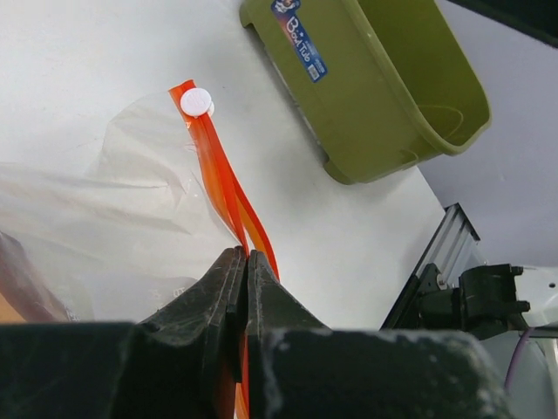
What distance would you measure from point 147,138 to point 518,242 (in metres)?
0.757

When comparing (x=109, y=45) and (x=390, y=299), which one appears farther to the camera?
(x=390, y=299)

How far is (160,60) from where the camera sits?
1.421 ft

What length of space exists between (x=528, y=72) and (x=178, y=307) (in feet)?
2.489

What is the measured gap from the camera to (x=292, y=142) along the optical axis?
1.762ft

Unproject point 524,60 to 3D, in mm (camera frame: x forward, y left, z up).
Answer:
(648, -407, 247)

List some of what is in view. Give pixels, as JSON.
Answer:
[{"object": "zipper", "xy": [223, 179]}]

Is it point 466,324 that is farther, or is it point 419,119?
point 466,324

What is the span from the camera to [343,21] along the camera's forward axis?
1.437 feet

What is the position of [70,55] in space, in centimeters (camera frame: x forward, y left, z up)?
(36.2, 20.7, 15.2)

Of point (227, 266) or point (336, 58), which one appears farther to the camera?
point (336, 58)

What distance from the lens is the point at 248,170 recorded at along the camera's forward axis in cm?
46.5

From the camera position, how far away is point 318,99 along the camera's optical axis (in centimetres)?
50.8

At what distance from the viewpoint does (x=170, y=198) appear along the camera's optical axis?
333mm

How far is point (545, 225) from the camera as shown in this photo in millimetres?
744

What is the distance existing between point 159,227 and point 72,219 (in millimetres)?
71

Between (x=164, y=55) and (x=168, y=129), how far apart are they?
148 millimetres

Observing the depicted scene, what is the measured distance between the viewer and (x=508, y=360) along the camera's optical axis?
696 millimetres
